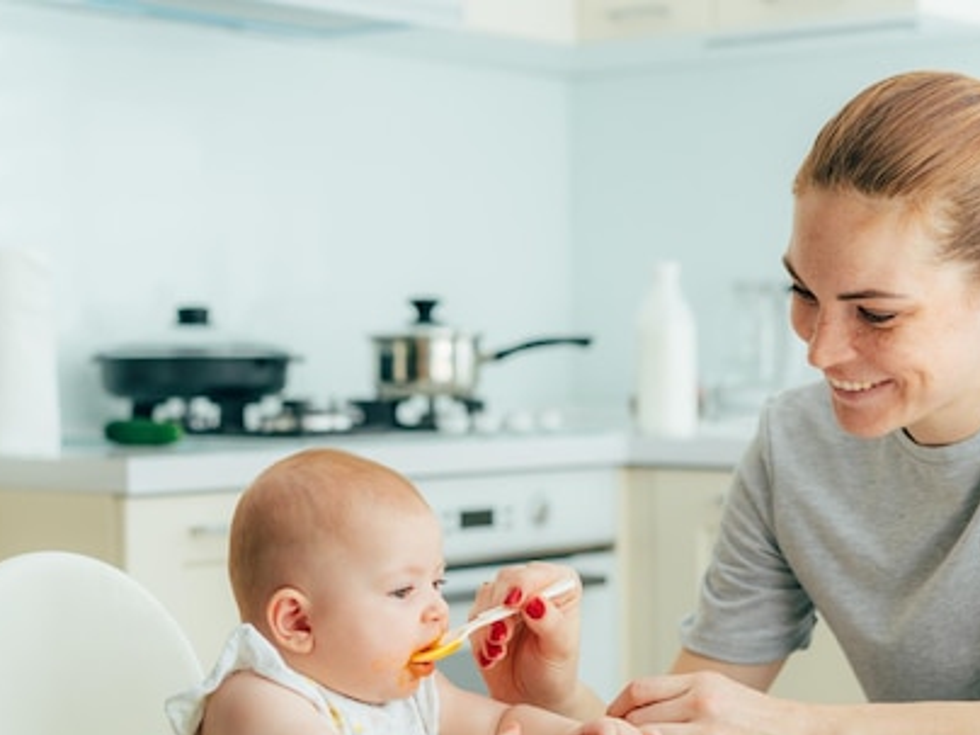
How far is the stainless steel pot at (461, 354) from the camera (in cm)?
369.5
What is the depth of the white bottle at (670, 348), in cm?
377.1
